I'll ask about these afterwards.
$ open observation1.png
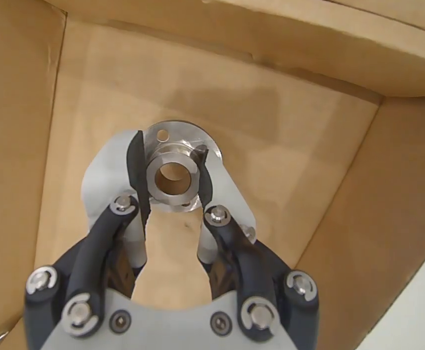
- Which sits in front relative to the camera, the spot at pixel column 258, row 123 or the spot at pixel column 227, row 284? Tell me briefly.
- Pretty sure it's the spot at pixel column 227, row 284.
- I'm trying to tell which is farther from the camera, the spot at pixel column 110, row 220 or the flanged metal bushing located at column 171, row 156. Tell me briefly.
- The flanged metal bushing located at column 171, row 156 is deeper.
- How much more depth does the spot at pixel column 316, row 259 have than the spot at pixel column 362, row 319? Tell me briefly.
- By about 45 millimetres.
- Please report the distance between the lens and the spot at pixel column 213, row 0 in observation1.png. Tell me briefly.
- The depth is 76 millimetres.
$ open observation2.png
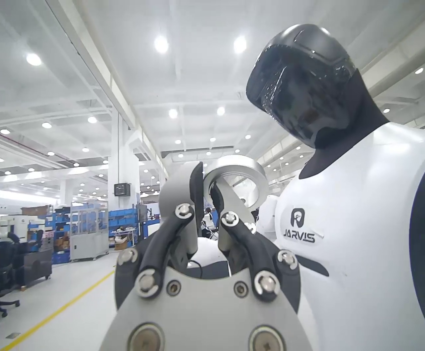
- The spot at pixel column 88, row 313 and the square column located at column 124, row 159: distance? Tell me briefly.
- My estimate is 5540 millimetres.
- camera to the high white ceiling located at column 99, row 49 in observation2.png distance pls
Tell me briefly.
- 3779 millimetres, roughly.
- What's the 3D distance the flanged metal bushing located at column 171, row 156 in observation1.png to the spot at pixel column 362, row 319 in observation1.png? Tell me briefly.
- It's about 109 millimetres.
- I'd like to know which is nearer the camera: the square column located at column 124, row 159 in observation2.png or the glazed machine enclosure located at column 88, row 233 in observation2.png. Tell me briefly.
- The glazed machine enclosure is in front.
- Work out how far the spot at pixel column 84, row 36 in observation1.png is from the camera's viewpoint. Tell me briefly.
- Somewhere near 141 millimetres.
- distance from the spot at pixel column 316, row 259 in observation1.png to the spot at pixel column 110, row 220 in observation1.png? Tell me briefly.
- ~125 millimetres
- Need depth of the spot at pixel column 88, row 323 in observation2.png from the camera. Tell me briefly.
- It's about 1811 millimetres away.
